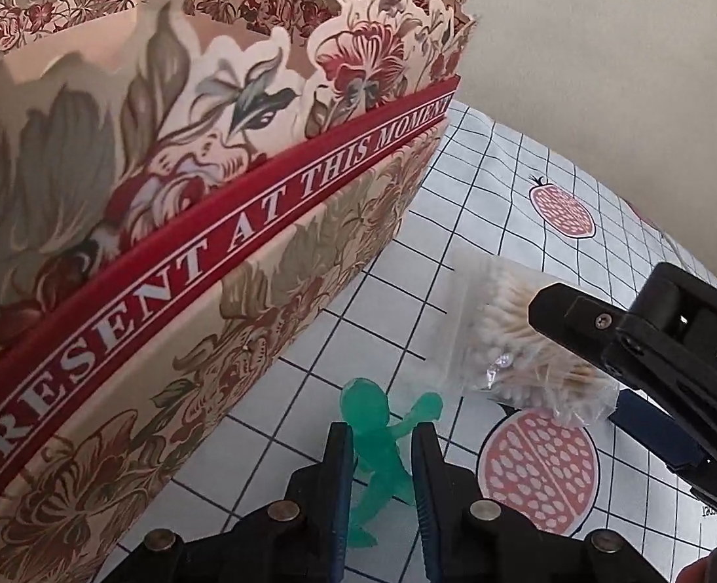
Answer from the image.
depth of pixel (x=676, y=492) approx. 5.8 in
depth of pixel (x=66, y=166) approx. 1.4 in
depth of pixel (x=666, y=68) approx. 11.1 in
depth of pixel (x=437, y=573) approx. 2.3 in
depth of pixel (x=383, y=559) approx. 4.3 in
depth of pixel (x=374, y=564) approx. 4.2 in
